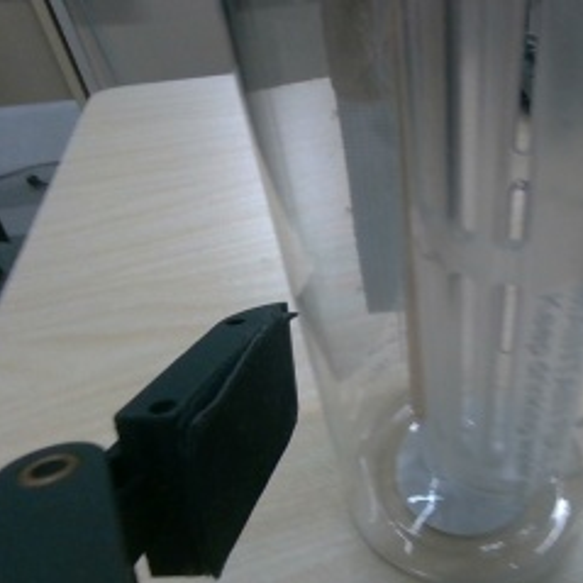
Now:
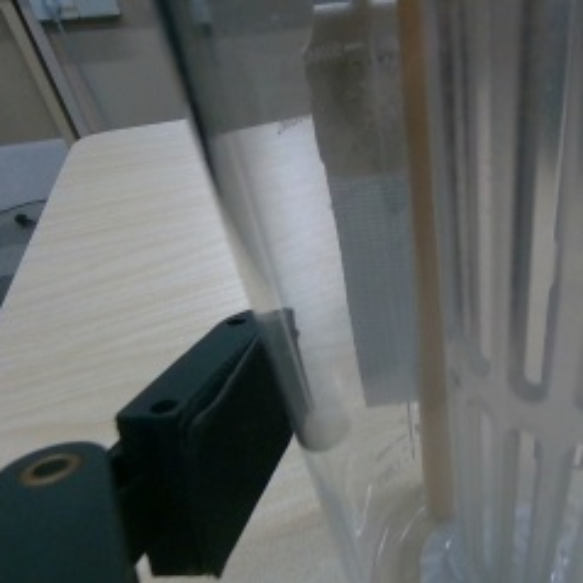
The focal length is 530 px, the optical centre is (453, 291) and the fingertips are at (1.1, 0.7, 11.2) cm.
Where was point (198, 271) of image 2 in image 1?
[209, 214]
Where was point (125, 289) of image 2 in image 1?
[140, 226]
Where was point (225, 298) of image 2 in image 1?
[234, 237]
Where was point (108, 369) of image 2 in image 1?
[125, 292]
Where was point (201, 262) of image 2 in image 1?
[211, 205]
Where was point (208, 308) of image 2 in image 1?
[218, 245]
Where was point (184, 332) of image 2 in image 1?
[196, 264]
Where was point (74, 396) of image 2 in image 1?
[94, 313]
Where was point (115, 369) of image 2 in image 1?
[132, 293]
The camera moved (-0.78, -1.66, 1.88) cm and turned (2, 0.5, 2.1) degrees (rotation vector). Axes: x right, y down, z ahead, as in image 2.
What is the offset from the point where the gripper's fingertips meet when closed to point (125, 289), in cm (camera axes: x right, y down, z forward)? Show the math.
Same point in image 1: (140, 226)
Lens distortion: small
With the camera's turn undone = (140, 226) rotated by (-2, -0.5, -2.1) degrees = (133, 256)
Parallax in y = 256 - 289 = -33 px
Pixels from centre = 256 - 291 = -35 px
Depth = (focal length * move down - pixels from centre * move ahead) / parallax = (530 * (-1.66) - (-35) * 1.88) / (-33) = (-879.8 - (-65.8)) / (-33) = -814 / (-33) = 24.7 cm
Right of the camera = (x - centre x) * depth / focal length = (125 - 453) * 24.7 / 530 = -15.3 cm
Down from the camera = (y - centre y) * depth / focal length = (289 - 291) * 24.7 / 530 = -0.1 cm
From the fingertips = (right, down, depth) - fingertips = (-15.3, -0.1, 24.7) - (1.1, 0.7, 11.2) = (-16.4, -0.8, 13.5) cm
Between the fingers? no
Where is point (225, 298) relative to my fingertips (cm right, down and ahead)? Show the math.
Same point in image 1: (234, 237)
Lens distortion: small
With the camera's turn undone = (234, 237) rotated by (-2, -0.5, -2.1) degrees = (228, 264)
Parallax in y = 264 - 298 = -34 px
Pixels from centre = 264 - 291 = -27 px
Depth = (focal length * move down - pixels from centre * move ahead) / parallax = (530 * (-1.66) - (-27) * 1.88) / (-34) = (-879.8 - (-50.76)) / (-34) = -829.04 / (-34) = 24.4 cm
Right of the camera = (x - centre x) * depth / focal length = (225 - 453) * 24.4 / 530 = -10.5 cm
Down from the camera = (y - centre y) * depth / focal length = (298 - 291) * 24.4 / 530 = 0.3 cm
From the fingertips = (right, down, depth) - fingertips = (-10.5, 0.3, 24.4) - (1.1, 0.7, 11.2) = (-11.6, -0.4, 13.2) cm
Between the fingers? no
